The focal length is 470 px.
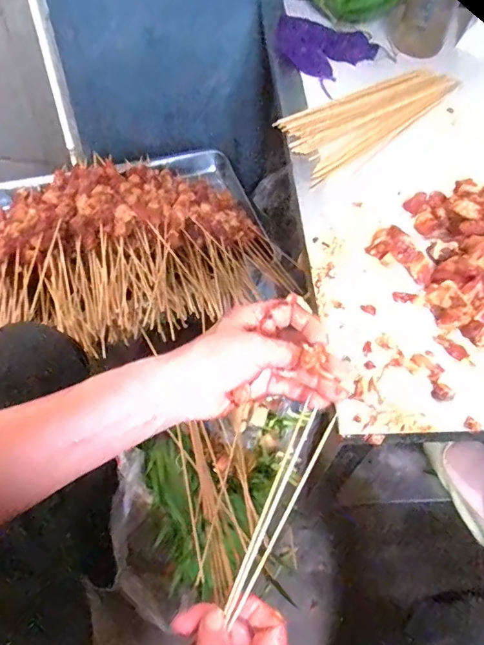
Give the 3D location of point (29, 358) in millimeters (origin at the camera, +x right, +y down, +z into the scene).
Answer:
(-202, 34, 446)

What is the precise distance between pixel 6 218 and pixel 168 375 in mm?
475

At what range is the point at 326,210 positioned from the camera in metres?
0.526

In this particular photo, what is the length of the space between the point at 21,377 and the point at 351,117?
1.706ft

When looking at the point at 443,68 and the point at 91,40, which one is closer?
the point at 443,68

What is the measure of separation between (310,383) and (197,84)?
85.6 cm

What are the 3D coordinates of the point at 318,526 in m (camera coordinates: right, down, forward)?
(0.129, 0.345, 0.792)

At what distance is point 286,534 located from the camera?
79.5 centimetres

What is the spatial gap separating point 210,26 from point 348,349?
806 mm

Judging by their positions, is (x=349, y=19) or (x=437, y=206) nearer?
(x=437, y=206)

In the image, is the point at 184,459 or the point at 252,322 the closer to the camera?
the point at 252,322

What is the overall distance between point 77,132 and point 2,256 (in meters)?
0.596

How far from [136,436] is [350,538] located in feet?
1.843

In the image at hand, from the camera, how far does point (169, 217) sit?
693 millimetres

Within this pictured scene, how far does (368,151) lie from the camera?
59.5 centimetres

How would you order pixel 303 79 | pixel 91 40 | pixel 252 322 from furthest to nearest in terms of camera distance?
pixel 91 40
pixel 303 79
pixel 252 322

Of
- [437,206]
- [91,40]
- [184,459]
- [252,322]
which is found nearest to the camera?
[252,322]

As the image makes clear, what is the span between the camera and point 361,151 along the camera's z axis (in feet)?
1.951

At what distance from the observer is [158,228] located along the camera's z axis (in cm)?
68.6

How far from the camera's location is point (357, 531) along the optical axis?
2.536ft

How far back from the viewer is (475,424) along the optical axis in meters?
0.385

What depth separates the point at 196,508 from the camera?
55.3 centimetres

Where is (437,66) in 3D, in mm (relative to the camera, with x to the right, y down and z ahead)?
(298, -392, 716)
